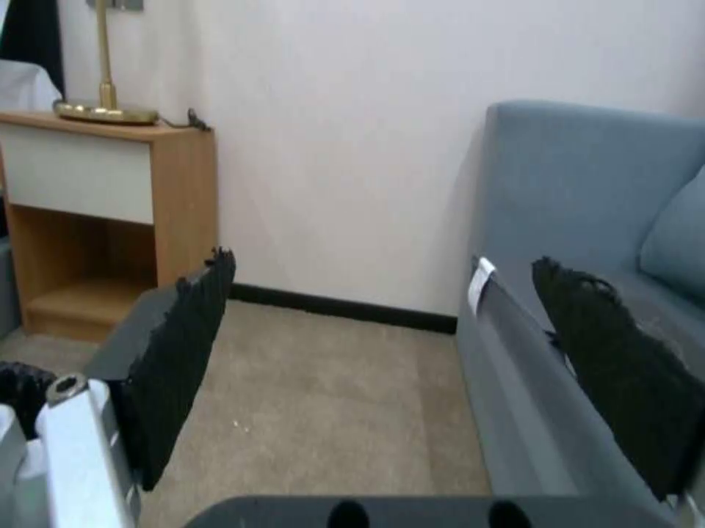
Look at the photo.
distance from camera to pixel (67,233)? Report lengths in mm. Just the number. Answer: 1048
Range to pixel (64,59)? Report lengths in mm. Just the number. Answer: 1130
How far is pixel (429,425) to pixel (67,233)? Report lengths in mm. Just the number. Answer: 1105
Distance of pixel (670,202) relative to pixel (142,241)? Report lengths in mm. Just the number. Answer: 1499
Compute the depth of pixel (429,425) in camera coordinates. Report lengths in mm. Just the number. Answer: 852
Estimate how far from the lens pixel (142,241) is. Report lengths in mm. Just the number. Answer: 1199
